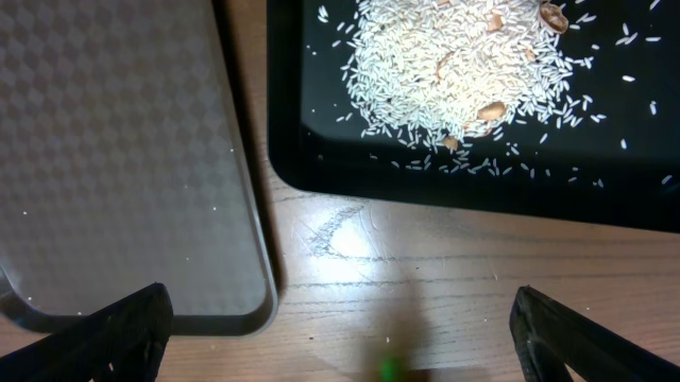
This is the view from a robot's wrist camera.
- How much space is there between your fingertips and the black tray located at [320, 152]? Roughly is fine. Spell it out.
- Six inches
